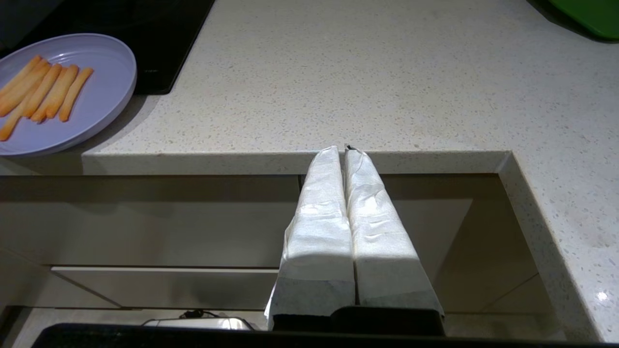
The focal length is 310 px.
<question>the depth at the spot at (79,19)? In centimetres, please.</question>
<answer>46.1 centimetres</answer>
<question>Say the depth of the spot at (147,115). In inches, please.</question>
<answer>13.1 inches</answer>
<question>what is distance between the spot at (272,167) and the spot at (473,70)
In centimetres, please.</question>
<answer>24.5 centimetres</answer>
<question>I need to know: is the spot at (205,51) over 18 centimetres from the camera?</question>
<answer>yes</answer>
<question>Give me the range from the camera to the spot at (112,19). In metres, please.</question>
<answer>0.454 metres</answer>
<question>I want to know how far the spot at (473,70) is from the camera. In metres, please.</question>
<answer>0.342 metres</answer>
